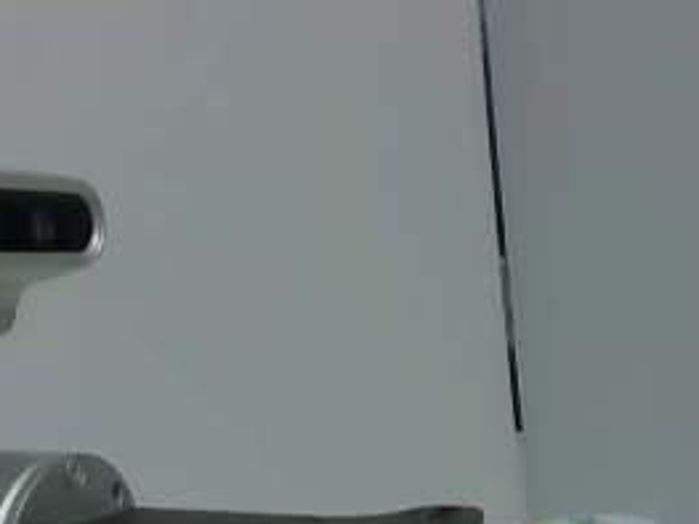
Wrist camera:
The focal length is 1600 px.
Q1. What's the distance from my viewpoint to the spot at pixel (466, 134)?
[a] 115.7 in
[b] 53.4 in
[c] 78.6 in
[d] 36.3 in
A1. d

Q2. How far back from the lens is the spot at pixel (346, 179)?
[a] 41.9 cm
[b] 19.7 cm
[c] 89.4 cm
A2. c

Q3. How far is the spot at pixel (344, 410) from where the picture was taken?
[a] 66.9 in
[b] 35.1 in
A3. b

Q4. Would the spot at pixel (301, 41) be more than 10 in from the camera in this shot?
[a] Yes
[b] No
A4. a

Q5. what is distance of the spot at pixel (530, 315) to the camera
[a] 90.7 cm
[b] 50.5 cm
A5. a

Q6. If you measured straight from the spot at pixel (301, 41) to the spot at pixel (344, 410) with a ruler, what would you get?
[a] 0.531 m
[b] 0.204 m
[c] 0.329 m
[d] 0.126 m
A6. b

